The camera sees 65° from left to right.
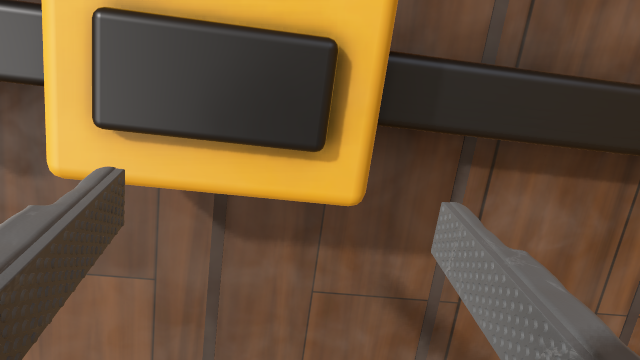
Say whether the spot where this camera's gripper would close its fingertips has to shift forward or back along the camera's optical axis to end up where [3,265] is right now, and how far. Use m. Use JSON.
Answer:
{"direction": "back", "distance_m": 0.091}

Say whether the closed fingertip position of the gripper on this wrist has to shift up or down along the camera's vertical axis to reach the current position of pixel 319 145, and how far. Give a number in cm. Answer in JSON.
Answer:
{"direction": "up", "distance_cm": 3.2}

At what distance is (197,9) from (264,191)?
0.335 feet

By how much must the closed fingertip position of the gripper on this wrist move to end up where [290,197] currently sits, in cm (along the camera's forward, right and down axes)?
(7.9, -0.3, -0.3)

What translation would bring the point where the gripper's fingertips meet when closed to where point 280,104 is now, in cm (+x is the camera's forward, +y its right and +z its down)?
(4.6, -0.6, -5.2)

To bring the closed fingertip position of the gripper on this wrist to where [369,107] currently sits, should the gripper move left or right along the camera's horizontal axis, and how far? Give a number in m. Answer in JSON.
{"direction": "right", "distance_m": 0.041}

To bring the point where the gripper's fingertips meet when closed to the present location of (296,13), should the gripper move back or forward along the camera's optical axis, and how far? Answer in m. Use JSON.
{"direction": "forward", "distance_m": 0.047}

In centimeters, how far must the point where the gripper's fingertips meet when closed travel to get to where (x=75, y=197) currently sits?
8.0

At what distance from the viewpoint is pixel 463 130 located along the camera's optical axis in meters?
0.34

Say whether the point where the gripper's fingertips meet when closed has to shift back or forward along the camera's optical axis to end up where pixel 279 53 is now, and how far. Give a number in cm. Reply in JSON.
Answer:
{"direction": "forward", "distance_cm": 3.8}

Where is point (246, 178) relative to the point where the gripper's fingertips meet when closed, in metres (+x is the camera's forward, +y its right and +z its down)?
(0.071, -0.027, -0.014)

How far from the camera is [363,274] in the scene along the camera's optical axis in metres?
0.42

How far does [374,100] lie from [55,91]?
166 mm

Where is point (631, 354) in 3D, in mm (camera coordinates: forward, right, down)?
(117, 73, 41)

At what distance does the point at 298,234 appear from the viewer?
1.334ft

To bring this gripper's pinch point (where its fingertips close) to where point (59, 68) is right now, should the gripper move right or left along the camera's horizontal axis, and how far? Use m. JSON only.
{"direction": "left", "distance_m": 0.118}

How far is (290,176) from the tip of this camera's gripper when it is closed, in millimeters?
75

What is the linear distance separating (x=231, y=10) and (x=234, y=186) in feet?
0.31

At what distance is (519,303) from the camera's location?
14.1cm

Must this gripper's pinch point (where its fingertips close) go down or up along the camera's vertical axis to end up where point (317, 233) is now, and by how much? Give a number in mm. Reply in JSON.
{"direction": "down", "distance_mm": 30}
